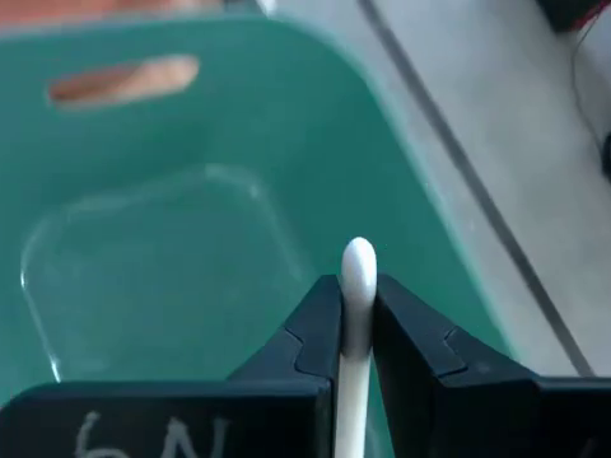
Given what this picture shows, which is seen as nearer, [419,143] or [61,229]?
[61,229]

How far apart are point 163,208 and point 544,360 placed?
1.569 meters

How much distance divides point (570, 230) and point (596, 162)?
47.4cm

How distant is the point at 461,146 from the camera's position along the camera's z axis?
5.284 feet

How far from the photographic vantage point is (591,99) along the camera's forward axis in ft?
6.710

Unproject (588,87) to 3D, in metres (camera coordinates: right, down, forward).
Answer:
(1.473, -0.738, 2.070)

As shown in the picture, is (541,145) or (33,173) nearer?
(33,173)

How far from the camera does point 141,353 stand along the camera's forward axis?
0.225 m

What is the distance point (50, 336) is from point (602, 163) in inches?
92.38

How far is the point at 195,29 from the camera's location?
0.554 ft

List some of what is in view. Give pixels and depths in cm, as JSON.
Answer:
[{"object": "white-handled fork", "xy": [357, 305], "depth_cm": 9.5}]

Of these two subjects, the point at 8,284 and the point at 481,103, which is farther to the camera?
the point at 481,103

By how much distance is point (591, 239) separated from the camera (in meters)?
1.726

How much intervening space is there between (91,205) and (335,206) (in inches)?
5.32

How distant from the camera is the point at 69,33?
0.476 feet

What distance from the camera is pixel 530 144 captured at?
69.86 inches

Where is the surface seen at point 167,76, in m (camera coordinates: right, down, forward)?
(-0.062, -0.068, 0.189)

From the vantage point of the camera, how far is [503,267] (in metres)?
1.490
